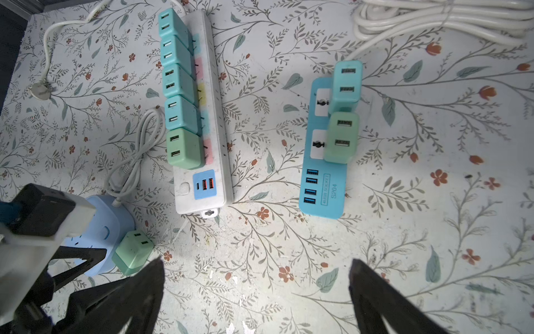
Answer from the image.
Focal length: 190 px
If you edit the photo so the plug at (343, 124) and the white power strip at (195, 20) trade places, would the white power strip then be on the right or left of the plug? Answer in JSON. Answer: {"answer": "right"}
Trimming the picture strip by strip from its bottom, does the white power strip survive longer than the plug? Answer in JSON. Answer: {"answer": "yes"}
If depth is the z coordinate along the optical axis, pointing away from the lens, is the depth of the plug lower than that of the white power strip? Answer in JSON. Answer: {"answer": "yes"}
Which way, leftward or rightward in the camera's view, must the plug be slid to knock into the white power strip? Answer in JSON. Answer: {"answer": "leftward"}
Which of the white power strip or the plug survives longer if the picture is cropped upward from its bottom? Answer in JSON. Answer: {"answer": "the white power strip"}
